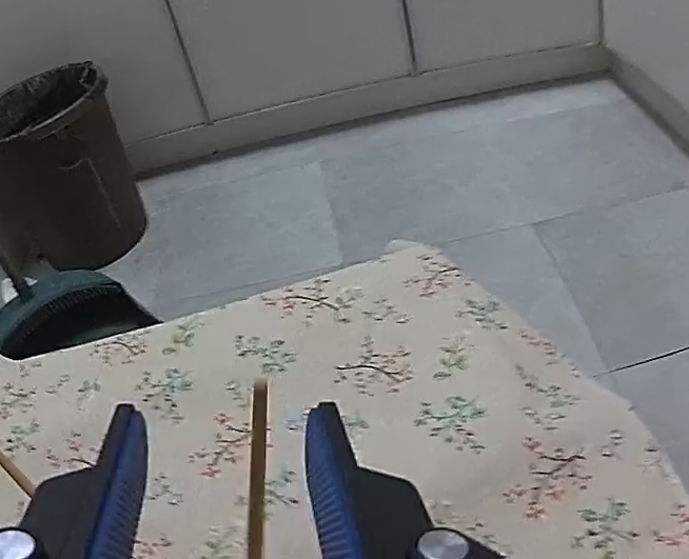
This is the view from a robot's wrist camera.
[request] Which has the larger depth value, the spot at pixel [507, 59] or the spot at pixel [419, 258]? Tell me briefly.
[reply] Farther: the spot at pixel [507, 59]
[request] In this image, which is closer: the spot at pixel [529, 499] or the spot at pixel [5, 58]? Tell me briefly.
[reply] Closer: the spot at pixel [529, 499]
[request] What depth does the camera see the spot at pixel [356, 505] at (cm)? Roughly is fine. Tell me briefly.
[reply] 9 cm or so.
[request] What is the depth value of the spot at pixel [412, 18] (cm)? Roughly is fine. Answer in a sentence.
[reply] The spot at pixel [412, 18] sits about 112 cm away.
